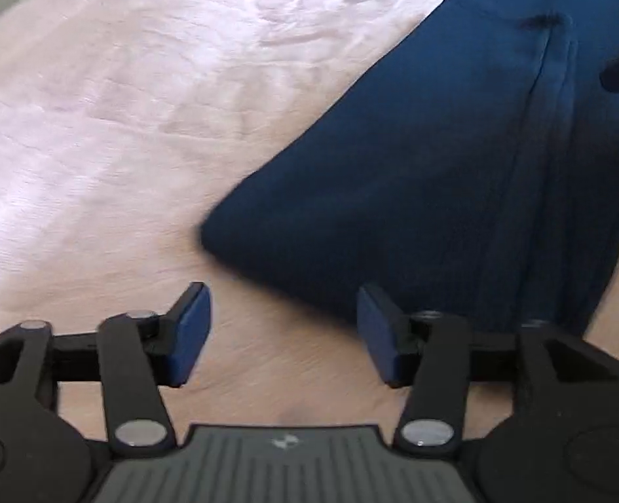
> Depth of point 220,7 from the viewer (millimeters)?
581 mm
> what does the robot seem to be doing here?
it seems to be handling a piece of clothing or fabric, maybe to fold it or pick it up.
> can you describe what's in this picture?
a black gripper with two blue-padded fingers is over a dark navy piece of fabric lying on a wrinkled pale pink sheet.
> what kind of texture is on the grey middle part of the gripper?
it has a row of raised parallel ridges.
> Compare the depth of the bed seen at 65,98 and point 454,63. Which is farther?
the bed seen at 65,98
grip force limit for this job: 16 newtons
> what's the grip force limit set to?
it's set to 16 newtons.
